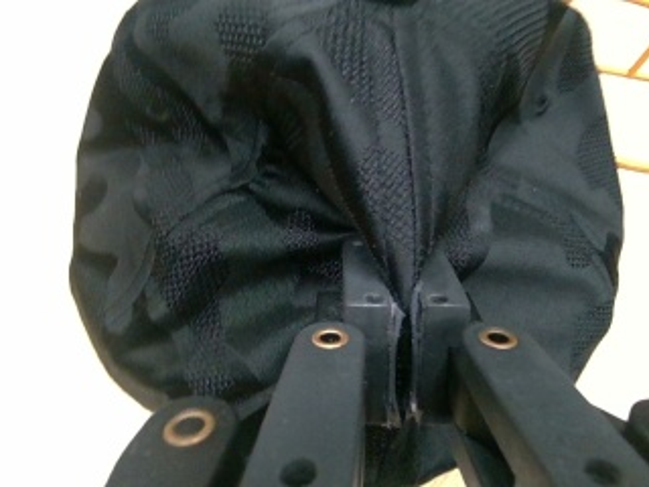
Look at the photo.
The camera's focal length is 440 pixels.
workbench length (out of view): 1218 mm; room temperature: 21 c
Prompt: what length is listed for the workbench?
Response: the workbench is listed as 1218 mm long.

Prompt: From the camera's viewpoint, is the cap at pixel (349, 153) closer in than point (35, 457)?
Response: yep

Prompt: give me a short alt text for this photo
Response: black gripper jaws holding a dark patterned fabric cap.

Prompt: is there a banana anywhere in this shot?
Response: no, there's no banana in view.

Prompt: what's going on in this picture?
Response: a dark gripper with brass-ringed joints is pinching a piece of black patterned fabric that looks like a cap, over a pale surface.

Prompt: Estimate the depth separation of point (1, 57) relative to point (424, 350). (in centimetres)
Response: 20.8

Prompt: Can you tell how far point (29, 307) is from the camera in centimetres?
Response: 22.9

